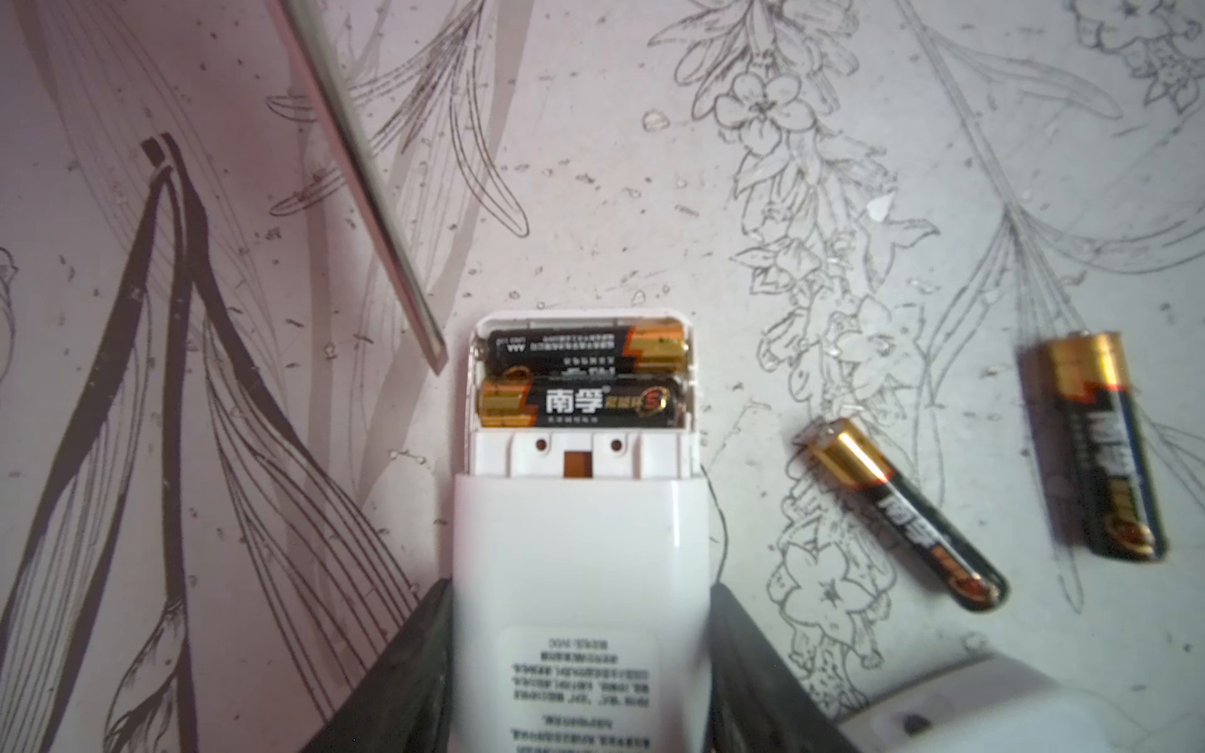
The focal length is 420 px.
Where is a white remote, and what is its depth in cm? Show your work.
Pixel: (577, 554)
Endpoints: (453, 532), (710, 532)
Size in the image = 710 - 453 = 257 px
Physical size ≈ 5.3 cm
Distance from the camera = focal length · physical size / size in the image = 420 · 5.3 / 257 = 8.7 cm
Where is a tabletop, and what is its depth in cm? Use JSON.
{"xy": [653, 164], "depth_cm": 10.8}
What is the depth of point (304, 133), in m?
0.118
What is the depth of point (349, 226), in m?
0.114
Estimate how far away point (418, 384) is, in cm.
10.9
